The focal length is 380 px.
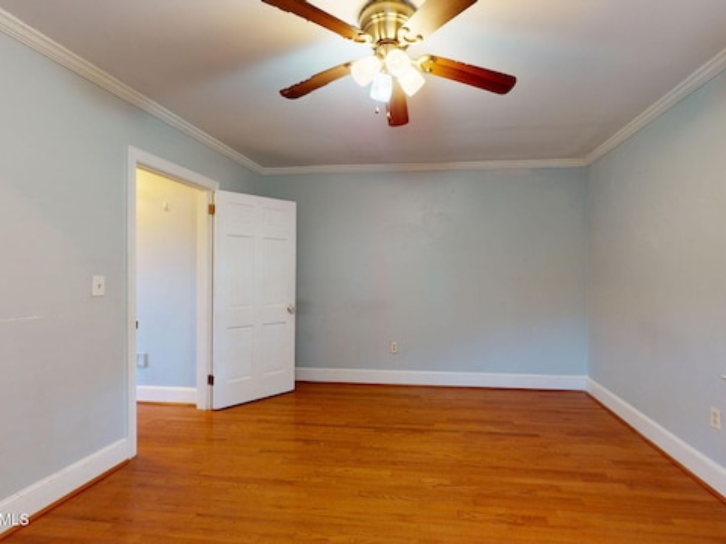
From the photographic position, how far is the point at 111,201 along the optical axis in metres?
2.47

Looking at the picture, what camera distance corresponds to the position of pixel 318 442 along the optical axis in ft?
9.03

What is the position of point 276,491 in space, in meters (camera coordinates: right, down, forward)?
(-0.47, 1.23, 2.15)

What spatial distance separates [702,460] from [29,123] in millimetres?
4064

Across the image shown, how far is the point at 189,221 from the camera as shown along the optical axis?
3.58 metres

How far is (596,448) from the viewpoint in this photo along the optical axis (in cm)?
250

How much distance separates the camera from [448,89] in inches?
92.1

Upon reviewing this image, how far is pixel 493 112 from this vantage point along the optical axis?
265cm

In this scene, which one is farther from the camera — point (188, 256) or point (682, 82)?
point (188, 256)

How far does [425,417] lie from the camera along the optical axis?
3.13 m

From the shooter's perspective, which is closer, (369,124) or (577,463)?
(577,463)

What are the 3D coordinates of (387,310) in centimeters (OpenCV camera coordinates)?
(29, 42, 412)

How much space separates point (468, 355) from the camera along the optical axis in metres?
3.95

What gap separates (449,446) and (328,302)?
213cm

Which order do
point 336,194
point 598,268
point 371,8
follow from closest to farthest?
point 371,8
point 598,268
point 336,194

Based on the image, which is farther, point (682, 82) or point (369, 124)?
point (369, 124)

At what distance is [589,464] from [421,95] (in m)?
2.63

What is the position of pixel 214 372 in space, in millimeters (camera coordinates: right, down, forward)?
(-1302, 895, 3480)

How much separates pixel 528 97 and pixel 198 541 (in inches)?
122

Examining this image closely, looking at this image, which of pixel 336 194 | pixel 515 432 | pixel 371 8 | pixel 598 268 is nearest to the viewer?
pixel 371 8

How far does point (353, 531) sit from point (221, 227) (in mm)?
2651

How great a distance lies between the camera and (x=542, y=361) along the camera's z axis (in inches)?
149

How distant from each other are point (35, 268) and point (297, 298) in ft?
8.17
